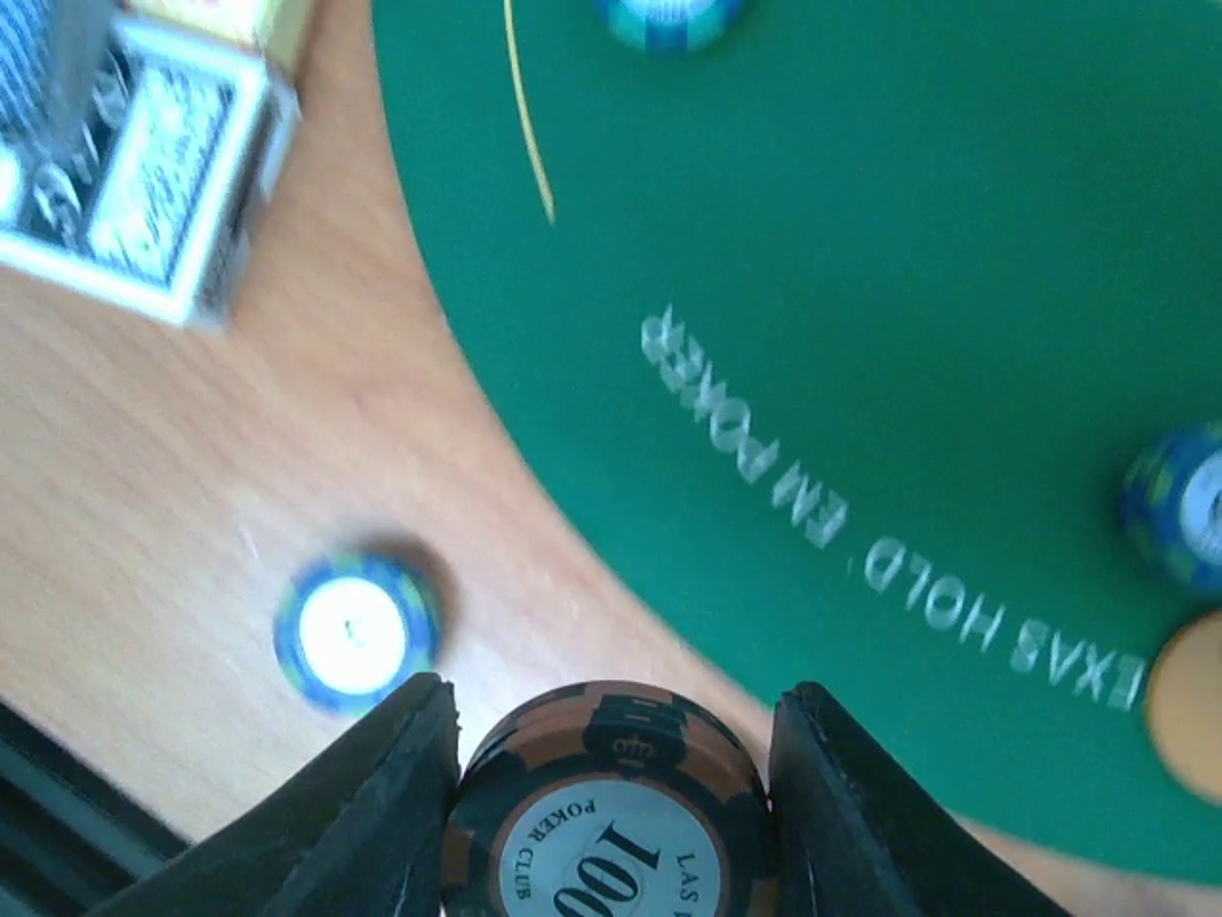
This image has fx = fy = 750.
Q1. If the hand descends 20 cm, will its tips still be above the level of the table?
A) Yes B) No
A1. B)

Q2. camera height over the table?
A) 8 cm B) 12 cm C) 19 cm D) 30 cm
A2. C)

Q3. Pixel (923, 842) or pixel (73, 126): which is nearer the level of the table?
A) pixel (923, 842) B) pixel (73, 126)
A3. B)

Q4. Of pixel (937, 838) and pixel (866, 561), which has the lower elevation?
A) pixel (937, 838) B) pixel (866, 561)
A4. B)

